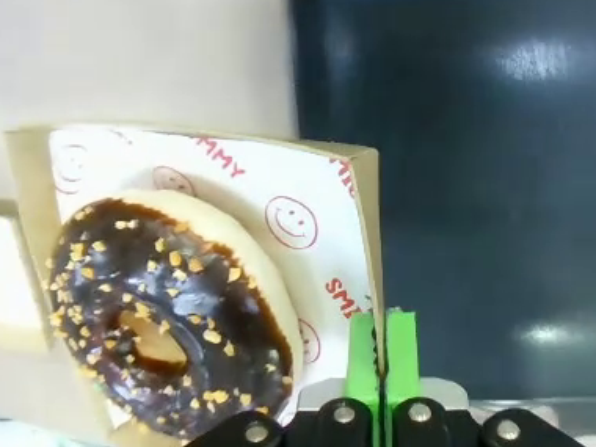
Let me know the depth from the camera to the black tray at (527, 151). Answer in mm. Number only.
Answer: 338
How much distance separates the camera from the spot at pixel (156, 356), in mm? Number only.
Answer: 167
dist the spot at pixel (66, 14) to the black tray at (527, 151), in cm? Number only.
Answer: 34.6
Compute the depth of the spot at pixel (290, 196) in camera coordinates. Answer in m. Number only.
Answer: 0.149
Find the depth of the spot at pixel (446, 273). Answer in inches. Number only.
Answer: 15.2
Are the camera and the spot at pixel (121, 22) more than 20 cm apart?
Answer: Yes
